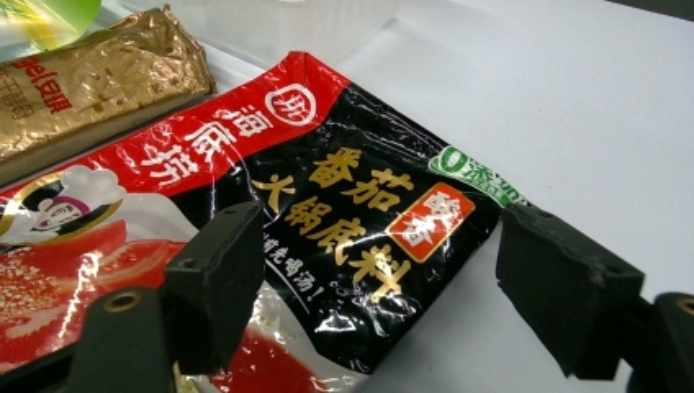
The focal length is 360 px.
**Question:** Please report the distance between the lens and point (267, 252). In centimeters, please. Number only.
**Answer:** 12.8

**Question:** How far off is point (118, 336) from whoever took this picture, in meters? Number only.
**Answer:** 0.051

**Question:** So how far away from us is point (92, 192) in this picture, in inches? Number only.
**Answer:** 5.4

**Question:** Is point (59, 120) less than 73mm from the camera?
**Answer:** Nope.

